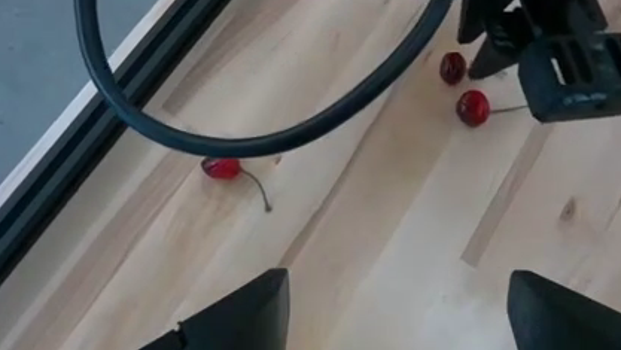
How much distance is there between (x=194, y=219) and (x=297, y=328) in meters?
0.095

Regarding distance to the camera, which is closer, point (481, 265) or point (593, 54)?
point (593, 54)

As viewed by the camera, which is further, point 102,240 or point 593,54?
point 102,240

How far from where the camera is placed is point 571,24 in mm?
220

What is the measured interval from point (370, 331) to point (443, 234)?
7.7 cm

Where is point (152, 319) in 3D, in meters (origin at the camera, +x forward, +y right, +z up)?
(0.297, -0.095, -0.088)

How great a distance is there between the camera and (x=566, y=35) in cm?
21.4

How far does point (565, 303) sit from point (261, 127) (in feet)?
0.876

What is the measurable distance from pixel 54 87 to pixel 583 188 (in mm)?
1296

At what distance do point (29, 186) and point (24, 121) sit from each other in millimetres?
1101

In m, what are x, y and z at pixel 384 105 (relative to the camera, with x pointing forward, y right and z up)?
(0.333, 0.052, 0.048)

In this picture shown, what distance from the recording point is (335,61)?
13.48 inches

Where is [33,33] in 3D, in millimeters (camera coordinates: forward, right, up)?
(1335, -710, 362)

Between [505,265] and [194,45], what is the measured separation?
25.8cm

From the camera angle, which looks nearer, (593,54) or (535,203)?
(593,54)

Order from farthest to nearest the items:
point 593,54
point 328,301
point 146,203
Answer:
point 146,203 > point 328,301 > point 593,54

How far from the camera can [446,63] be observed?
0.328m

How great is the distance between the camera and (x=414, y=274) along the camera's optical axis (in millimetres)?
298

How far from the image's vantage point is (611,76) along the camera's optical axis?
20.4cm

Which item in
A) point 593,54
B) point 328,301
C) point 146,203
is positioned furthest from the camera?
point 146,203

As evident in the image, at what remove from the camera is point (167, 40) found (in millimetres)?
336

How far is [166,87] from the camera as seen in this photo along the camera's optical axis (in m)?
0.341

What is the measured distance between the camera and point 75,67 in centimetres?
129.9
